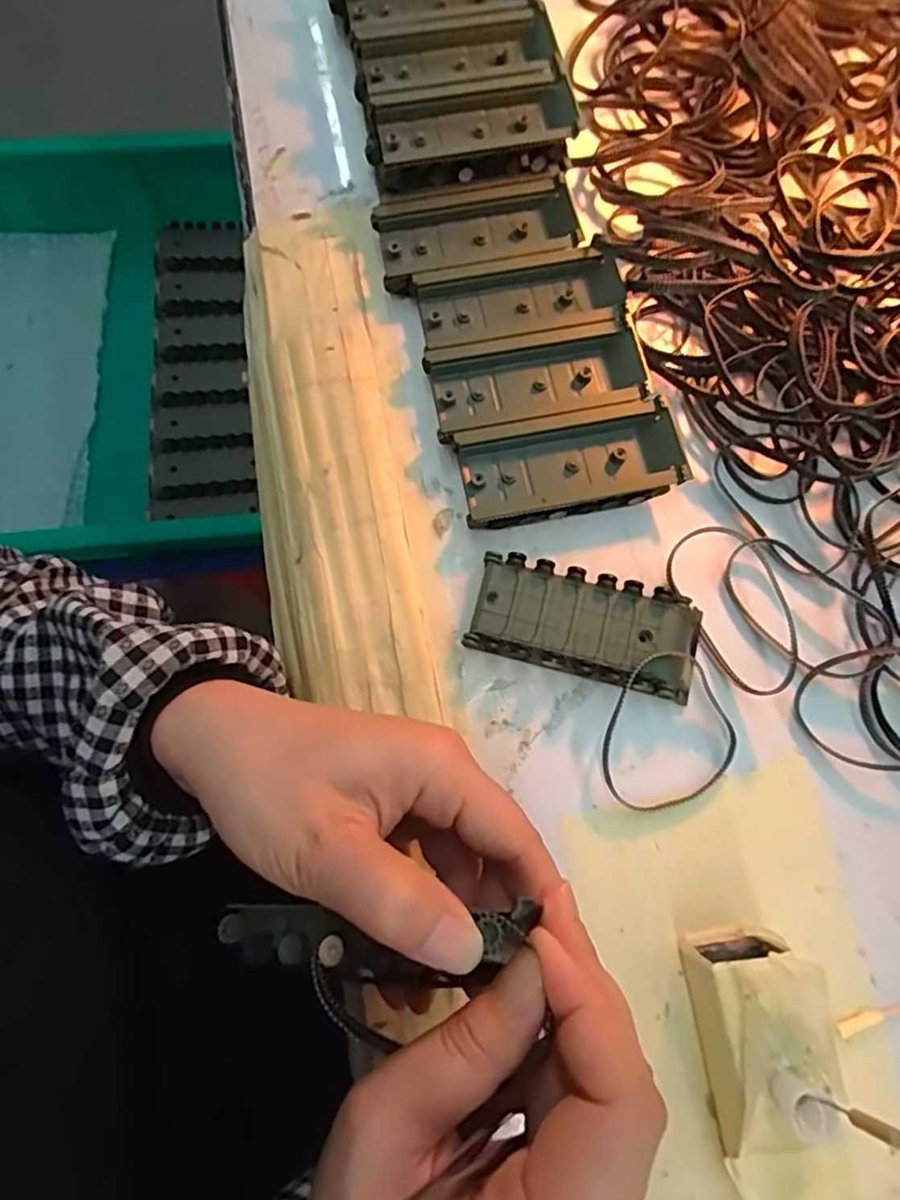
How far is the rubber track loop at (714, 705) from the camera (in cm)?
25.8
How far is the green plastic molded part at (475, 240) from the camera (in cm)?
31.7
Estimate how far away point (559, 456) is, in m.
0.279
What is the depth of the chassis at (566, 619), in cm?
27.0
